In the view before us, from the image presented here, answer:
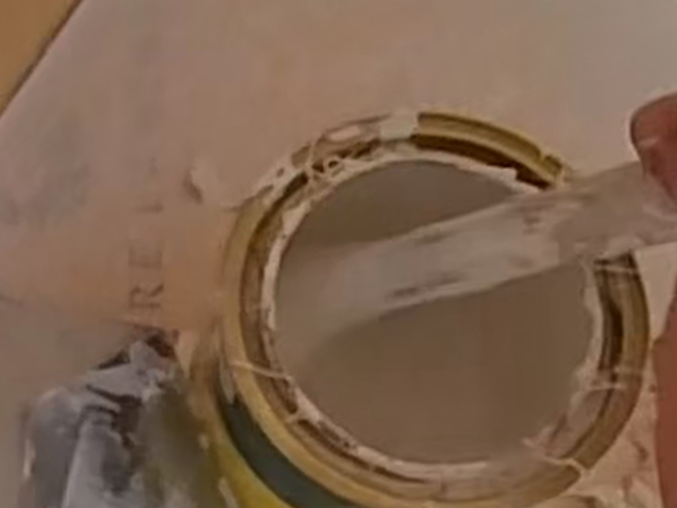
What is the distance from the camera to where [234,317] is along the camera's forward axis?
30.2 cm

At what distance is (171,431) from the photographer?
35.6 cm

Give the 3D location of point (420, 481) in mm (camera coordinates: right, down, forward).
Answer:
(19, 55, 300)

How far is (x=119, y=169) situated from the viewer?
17.61 inches

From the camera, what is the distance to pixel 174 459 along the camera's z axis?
1.164 feet

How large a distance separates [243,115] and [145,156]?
4.2 centimetres

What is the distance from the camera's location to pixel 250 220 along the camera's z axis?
31.1 centimetres

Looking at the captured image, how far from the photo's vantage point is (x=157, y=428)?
13.95 inches

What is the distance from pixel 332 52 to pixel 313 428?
219 millimetres

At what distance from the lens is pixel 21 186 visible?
43.4 cm

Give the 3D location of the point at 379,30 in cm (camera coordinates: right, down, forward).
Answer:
(1.5, -8.7, 48.7)

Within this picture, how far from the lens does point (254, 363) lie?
302mm

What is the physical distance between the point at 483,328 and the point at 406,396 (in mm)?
34

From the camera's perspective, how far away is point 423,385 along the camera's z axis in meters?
0.409

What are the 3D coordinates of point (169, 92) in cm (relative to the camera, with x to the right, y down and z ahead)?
(-6.4, -6.2, 46.2)

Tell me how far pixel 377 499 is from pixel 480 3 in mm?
257

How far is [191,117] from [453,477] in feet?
0.687
